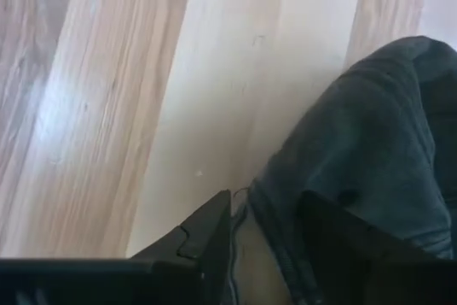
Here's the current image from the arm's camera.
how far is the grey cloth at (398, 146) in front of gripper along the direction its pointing 0.8 cm
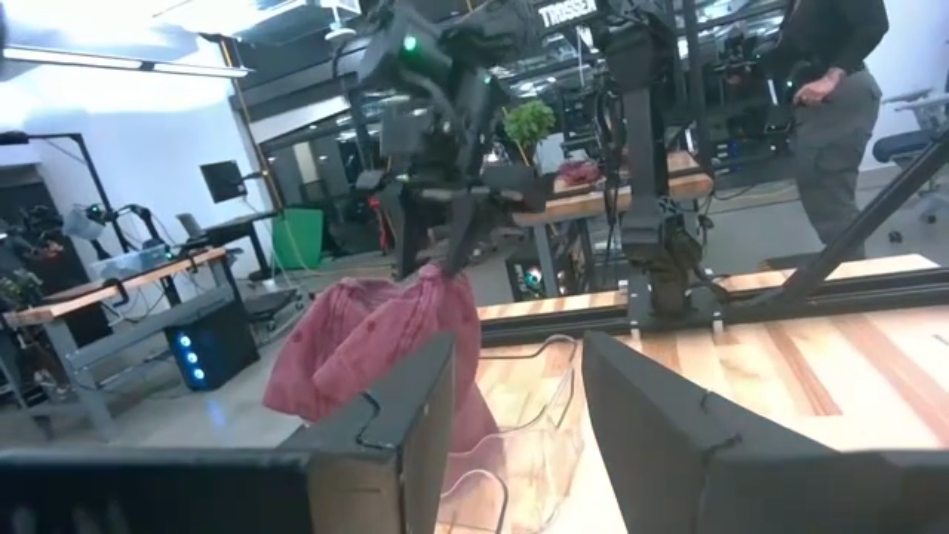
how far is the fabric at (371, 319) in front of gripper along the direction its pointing 27.4 cm
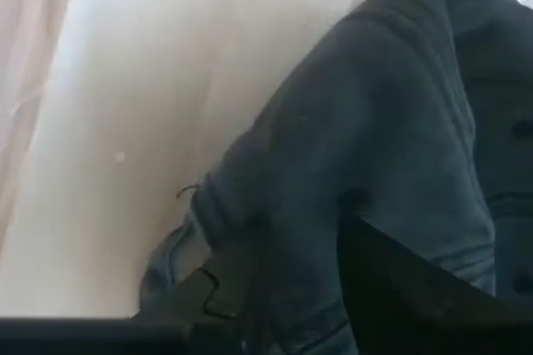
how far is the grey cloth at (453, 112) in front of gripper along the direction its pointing 2.8 cm
